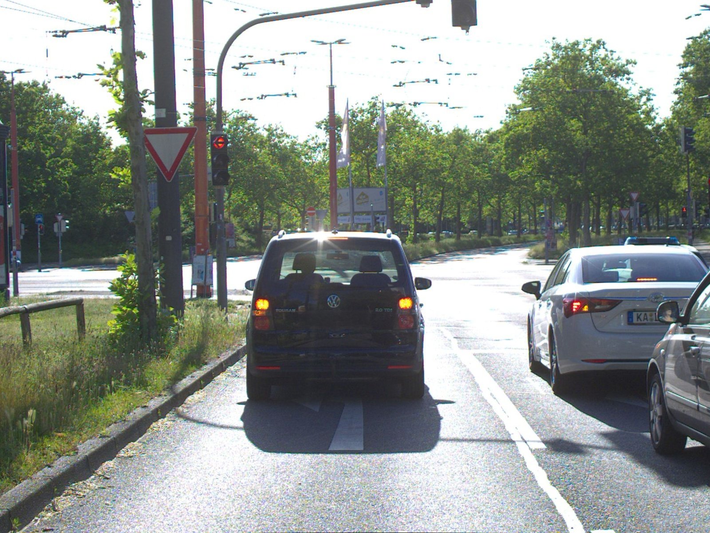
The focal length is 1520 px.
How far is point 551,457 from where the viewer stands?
10.8 metres

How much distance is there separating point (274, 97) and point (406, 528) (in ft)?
104

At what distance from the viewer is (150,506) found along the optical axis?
8.85 m

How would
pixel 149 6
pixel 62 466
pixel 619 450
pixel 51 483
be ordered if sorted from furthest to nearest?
pixel 149 6
pixel 619 450
pixel 62 466
pixel 51 483

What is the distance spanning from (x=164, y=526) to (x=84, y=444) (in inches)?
82.3

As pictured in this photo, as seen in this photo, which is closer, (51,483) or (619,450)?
(51,483)

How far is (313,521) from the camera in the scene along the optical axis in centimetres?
842

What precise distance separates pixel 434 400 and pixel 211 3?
33.1m

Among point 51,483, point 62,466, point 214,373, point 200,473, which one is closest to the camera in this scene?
point 51,483

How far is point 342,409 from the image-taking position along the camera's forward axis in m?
14.1

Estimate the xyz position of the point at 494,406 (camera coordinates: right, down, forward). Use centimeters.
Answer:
(130, 130, 1417)

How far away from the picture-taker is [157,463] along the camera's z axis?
10.6m

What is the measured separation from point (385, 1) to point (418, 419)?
11.7m

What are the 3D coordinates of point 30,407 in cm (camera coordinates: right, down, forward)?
(-246, 106, 1155)

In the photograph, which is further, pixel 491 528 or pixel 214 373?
pixel 214 373

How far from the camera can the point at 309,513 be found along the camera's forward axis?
339 inches

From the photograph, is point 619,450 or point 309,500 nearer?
point 309,500

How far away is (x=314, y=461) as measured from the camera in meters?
10.6

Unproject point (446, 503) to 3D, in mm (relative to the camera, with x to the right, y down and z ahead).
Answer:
(543, 1398, 9064)

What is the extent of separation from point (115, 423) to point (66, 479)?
8.43 feet

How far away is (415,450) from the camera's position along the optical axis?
36.9 ft

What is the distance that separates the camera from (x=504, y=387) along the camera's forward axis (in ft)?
52.2

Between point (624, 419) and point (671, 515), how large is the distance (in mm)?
4614
